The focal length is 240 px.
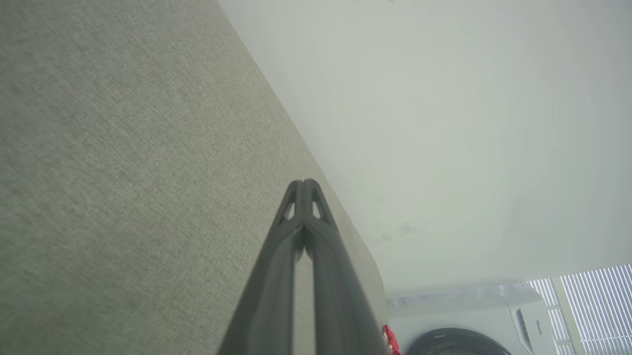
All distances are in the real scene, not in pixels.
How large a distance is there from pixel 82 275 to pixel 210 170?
0.381ft

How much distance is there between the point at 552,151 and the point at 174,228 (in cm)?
92.3

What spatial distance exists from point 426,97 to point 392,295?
1.015 meters

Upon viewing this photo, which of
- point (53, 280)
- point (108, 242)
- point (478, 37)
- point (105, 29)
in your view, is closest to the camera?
point (53, 280)

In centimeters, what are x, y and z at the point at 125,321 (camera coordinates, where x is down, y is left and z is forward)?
(8.8, 10.9, 13.4)

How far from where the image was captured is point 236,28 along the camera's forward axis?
1.814ft

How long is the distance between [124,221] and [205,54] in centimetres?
20.6

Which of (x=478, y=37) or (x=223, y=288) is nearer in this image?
(x=223, y=288)

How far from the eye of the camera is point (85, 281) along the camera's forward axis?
123 millimetres

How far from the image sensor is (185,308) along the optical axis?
165mm

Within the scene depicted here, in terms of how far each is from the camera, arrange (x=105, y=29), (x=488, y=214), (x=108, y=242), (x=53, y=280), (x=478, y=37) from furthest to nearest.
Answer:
(x=488, y=214) → (x=478, y=37) → (x=105, y=29) → (x=108, y=242) → (x=53, y=280)

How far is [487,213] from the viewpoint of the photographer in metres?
0.826

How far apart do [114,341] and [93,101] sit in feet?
0.472

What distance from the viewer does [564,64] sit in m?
0.531

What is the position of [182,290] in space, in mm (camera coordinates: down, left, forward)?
(85, 92, 166)

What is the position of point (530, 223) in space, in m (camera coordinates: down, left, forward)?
(0.197, -0.769, 0.840)

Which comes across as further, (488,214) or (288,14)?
(488,214)

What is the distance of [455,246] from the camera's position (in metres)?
0.946

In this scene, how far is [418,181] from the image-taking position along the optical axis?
771mm

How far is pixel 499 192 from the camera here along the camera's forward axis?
76.9 centimetres

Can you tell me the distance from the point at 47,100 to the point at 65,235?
0.076 meters

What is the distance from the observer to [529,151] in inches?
26.42

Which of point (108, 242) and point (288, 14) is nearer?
point (108, 242)
